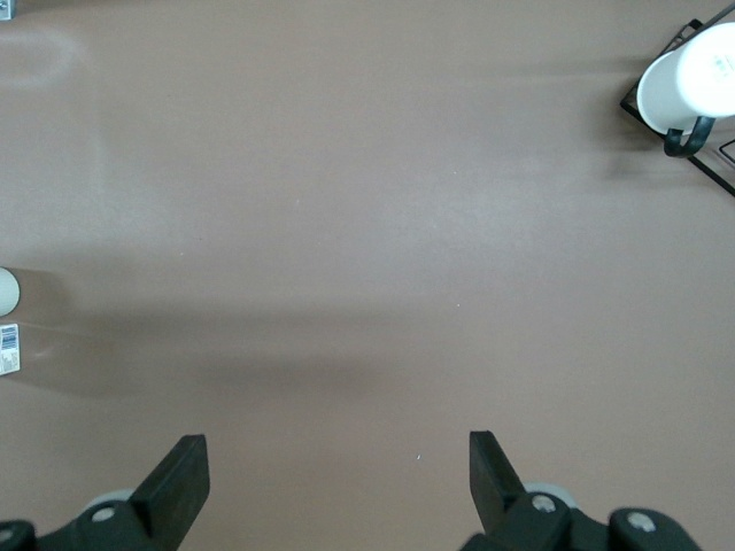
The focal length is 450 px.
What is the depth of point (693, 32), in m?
0.561
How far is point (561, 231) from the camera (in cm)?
59.3
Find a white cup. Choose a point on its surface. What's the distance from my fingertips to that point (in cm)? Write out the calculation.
Where the fingertips would meet: at (341, 439), depth ≈ 16.4 cm
White cup: at (687, 85), depth ≈ 43.6 cm
Ahead = object depth - fingertip depth = 43.6 - 16.4 = 27.2 cm
Right of the fingertips ≈ 32.5 cm
Down from the fingertips ≈ -25.0 cm
Straight-line distance = √(ahead² + right² + down²) = √(27.2² + 32.5² + (-25.0)²) = 49.2 cm
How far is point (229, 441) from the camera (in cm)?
65.2
